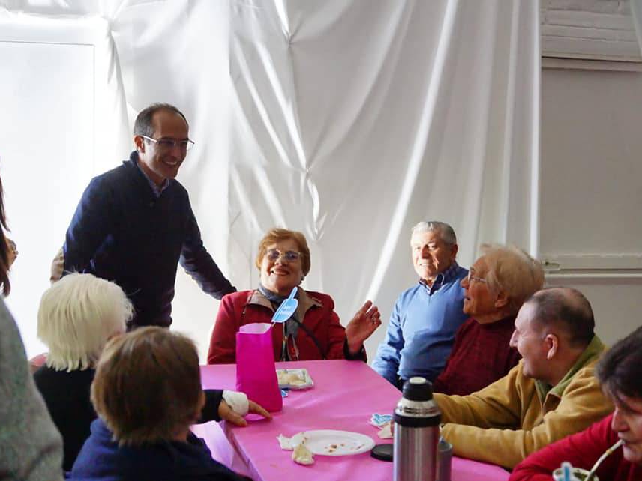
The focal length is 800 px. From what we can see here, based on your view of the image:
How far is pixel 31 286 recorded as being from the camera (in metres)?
3.71

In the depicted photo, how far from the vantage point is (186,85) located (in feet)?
12.3

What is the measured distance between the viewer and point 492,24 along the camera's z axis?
403 centimetres

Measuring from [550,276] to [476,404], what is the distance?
242 centimetres

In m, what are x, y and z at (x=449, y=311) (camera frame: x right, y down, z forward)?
(0.53, 0.29, 3.29)

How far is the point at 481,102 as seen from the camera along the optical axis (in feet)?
13.4

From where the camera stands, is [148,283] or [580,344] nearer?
[580,344]

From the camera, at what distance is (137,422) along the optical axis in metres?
1.52

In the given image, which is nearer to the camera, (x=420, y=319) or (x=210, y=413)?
(x=210, y=413)

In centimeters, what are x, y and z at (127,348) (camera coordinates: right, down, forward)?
(-37, 21, 155)

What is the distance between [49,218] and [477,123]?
2155 millimetres

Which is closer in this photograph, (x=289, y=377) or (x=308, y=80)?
(x=289, y=377)

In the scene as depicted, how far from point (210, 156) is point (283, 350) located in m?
1.13

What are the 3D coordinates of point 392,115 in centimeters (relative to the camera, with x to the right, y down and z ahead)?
(36, -64, 407)

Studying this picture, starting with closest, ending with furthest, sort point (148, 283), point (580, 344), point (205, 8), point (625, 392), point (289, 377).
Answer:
point (625, 392) → point (580, 344) → point (289, 377) → point (148, 283) → point (205, 8)

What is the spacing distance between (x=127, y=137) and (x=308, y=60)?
3.14 ft

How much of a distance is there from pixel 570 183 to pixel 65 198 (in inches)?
108

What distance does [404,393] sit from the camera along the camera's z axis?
156cm

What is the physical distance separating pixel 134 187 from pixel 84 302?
3.68ft

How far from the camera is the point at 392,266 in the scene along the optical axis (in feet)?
13.3

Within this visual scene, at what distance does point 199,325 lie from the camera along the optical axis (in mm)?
3795

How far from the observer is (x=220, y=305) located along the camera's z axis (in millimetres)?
3200

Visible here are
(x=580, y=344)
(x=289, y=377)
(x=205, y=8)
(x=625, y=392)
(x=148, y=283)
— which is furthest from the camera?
(x=205, y=8)
